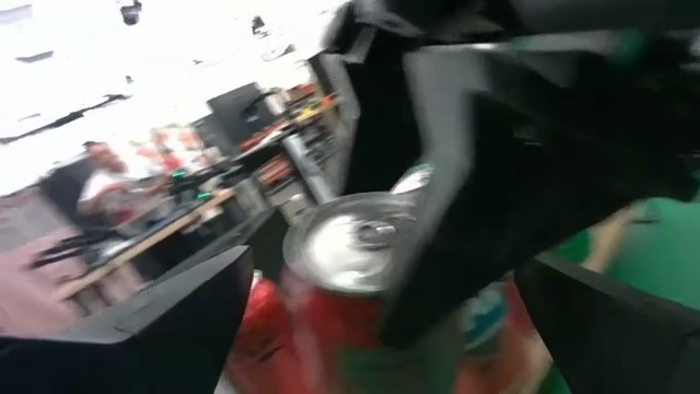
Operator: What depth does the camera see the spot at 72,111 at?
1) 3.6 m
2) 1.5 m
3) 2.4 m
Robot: 1
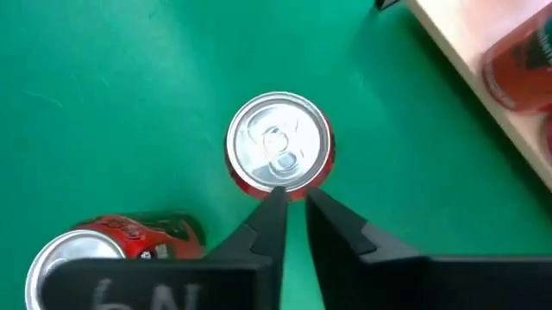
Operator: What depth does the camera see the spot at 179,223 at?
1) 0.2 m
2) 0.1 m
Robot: 1
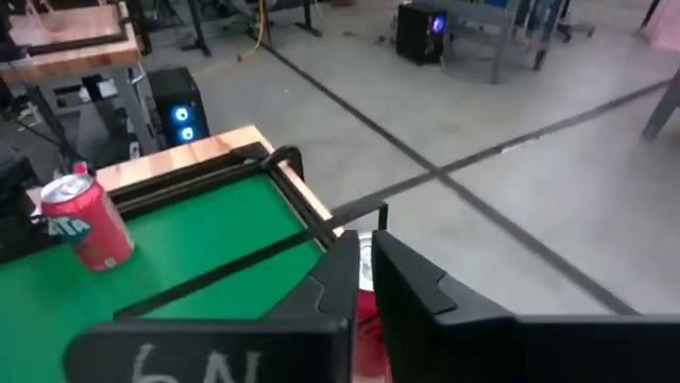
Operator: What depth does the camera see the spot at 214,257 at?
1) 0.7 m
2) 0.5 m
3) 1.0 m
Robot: 2
